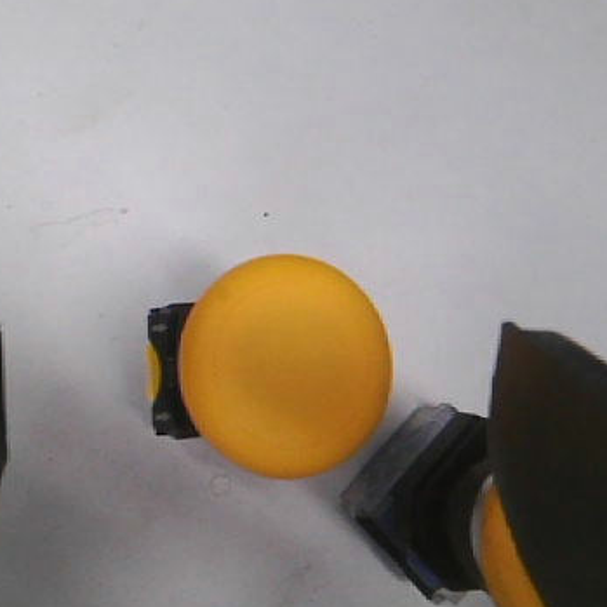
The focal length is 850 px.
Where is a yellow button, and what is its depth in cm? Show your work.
Position in the image: (286, 366)
Endpoints: (270, 256), (270, 477)
Size in pixels = 477 - 256 = 221 px
Physical size: about 3.8 cm
Depth = focal length * physical size / size in pixels = 850 * 3.8 / 221 = 14.6 cm
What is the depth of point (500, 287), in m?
0.244
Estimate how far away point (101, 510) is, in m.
0.204
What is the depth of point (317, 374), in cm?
15.1
